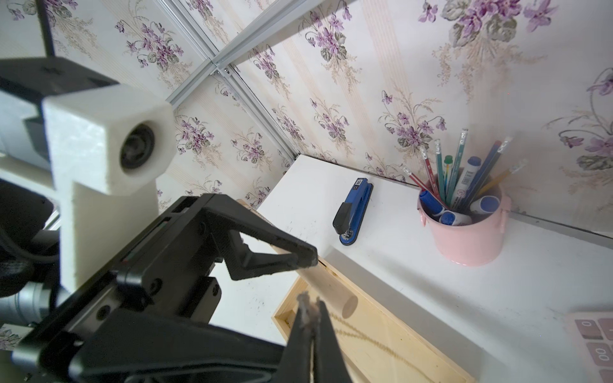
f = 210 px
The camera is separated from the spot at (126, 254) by 11.0 centimeters.
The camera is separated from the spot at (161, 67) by 59.6 centimeters.
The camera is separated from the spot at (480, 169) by 28.2 centimeters.
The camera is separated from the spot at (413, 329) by 32.6 centimeters.
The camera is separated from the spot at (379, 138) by 46.3 centimeters.
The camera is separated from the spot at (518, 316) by 27.4 centimeters.
